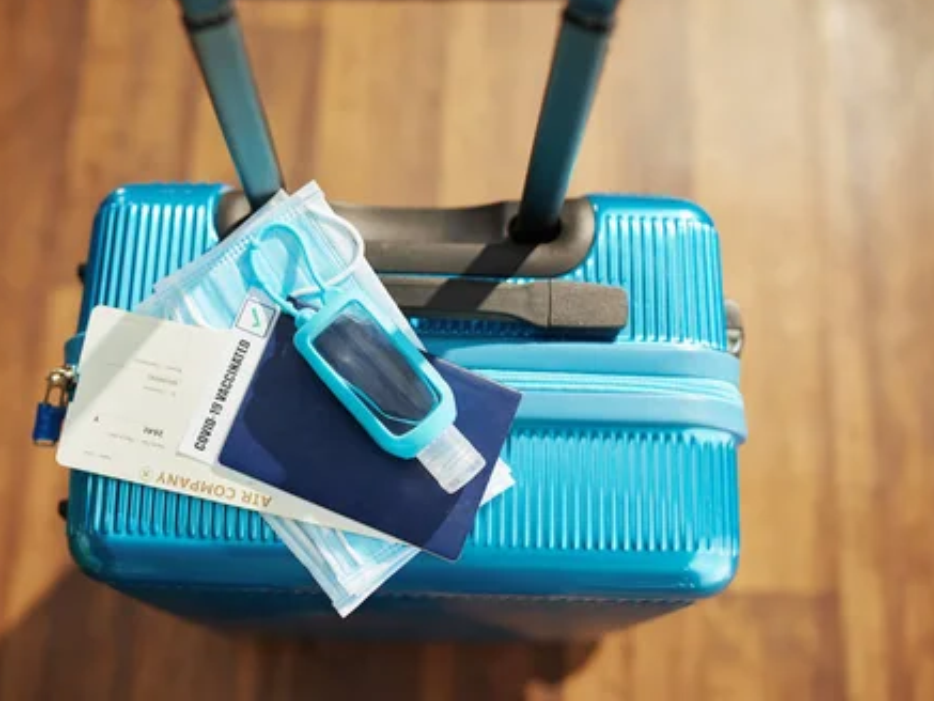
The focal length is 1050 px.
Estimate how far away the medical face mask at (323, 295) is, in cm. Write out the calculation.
Edge pixels: (223, 240), (416, 555)
Real span: about 21.6 cm
Apparent span = sqrt((416 - 223)^2 + (555 - 240)^2) = 369 px
Distance from the camera = focal length * real span / apparent span = 1050 * 21.6 / 369 = 61.5 cm
